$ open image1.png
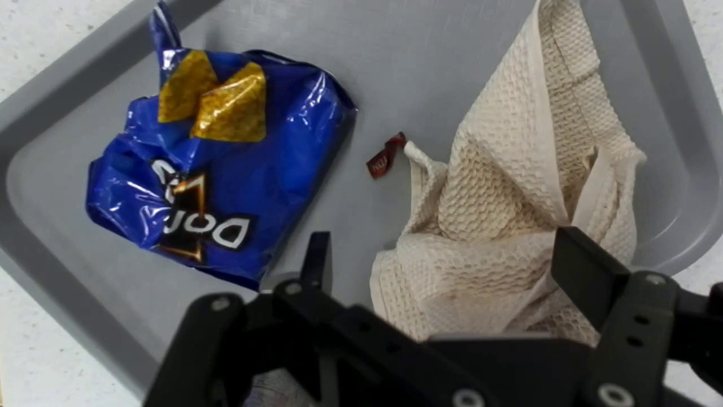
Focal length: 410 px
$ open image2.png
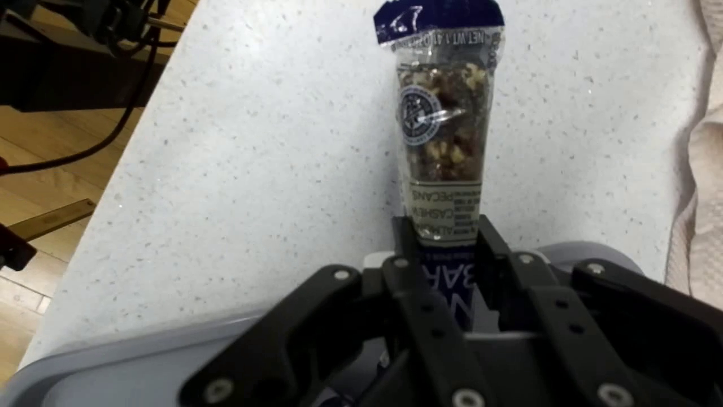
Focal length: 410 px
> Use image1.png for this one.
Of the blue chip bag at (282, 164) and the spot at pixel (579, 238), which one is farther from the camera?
the blue chip bag at (282, 164)
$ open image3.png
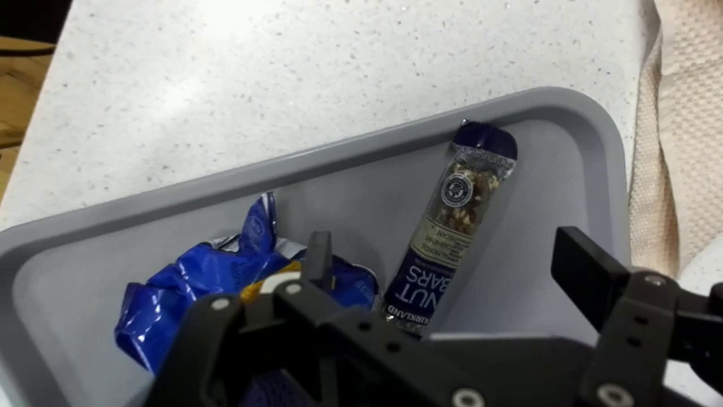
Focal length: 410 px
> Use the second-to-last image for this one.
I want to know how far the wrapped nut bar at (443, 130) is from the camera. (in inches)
6 inches
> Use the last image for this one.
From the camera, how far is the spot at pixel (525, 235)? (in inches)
11 inches
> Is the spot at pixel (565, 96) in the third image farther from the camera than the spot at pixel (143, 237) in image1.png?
yes
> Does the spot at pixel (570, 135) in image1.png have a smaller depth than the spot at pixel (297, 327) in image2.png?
no
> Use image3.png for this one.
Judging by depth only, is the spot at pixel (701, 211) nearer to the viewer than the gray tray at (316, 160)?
no
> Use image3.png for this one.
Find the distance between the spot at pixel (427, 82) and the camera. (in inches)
10 inches
